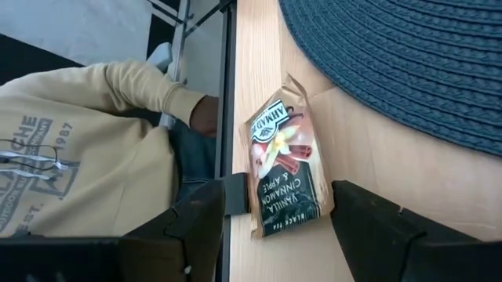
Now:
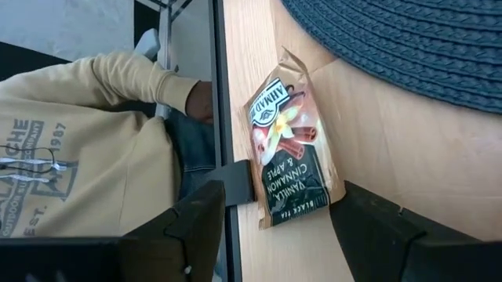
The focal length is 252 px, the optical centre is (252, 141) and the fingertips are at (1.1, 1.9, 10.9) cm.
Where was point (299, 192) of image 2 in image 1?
[291, 205]
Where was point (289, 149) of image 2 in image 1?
[285, 164]
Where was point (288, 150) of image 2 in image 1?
[284, 165]
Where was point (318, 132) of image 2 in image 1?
[312, 151]
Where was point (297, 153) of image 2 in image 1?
[292, 169]
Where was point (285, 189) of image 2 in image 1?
[278, 201]
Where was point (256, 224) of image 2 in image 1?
[248, 235]
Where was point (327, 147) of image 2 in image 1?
[320, 165]
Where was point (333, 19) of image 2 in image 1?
[334, 51]
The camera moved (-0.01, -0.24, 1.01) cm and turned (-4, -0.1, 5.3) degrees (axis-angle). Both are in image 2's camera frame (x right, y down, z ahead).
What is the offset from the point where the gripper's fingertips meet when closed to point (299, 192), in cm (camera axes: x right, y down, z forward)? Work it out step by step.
In image 1: (291, 205)
Lens distortion: small
With the camera's turn undone = (291, 205) rotated by (4, 0.1, -5.3) degrees = (296, 183)
Shift in y = 183 − 192 = -9 px, too small to triangulate
Estimated depth ≈ 10.6 cm
Right of the camera = (x − centre x) × depth ÷ focal length = (299 − 252) × 10.6 ÷ 252 = 2.0 cm
Down from the camera = (y − centre y) × depth ÷ focal length = (192 − 141) × 10.6 ÷ 252 = 2.1 cm
Offset = (right, down, depth) − fingertips = (2.0, 2.1, 10.6) − (1.1, 1.9, 10.9) = (0.9, 0.2, -0.3) cm
Is that point where the fingertips would close? yes
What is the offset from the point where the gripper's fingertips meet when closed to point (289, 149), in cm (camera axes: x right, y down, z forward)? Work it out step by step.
In image 1: (285, 164)
Lens distortion: small
With the camera's turn undone = (285, 164) rotated by (4, 0.1, -5.3) degrees = (286, 143)
Shift in y = 143 − 149 = -6 px, too small to triangulate
Estimated depth ≈ 11.1 cm
Right of the camera = (x − centre x) × depth ÷ focal length = (289 − 252) × 11.1 ÷ 252 = 1.6 cm
Down from the camera = (y − centre y) × depth ÷ focal length = (149 − 141) × 11.1 ÷ 252 = 0.4 cm
Offset = (right, down, depth) − fingertips = (1.6, 0.4, 11.1) − (1.1, 1.9, 10.9) = (0.5, -1.5, 0.2) cm
Is that point where the fingertips would close? maybe
